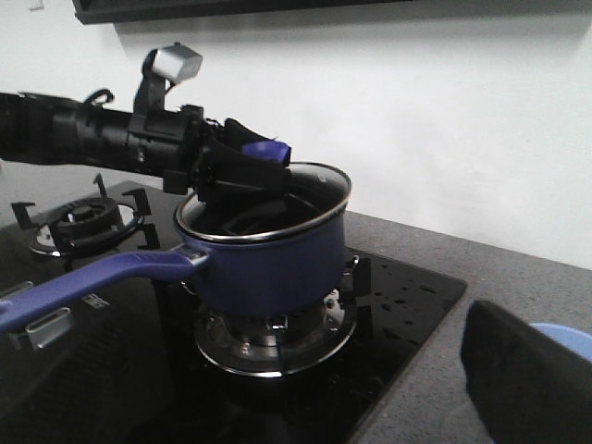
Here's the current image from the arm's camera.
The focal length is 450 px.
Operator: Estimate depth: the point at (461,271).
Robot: ~547 mm
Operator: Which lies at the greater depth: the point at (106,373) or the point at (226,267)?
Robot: The point at (226,267)
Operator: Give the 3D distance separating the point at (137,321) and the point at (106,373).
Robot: ~467 mm
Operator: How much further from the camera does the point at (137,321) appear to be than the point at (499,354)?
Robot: ~435 mm
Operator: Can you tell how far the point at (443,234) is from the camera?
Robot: ~627 mm
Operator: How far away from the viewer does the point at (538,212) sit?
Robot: ~550 mm
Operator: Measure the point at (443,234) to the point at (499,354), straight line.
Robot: ~559 mm
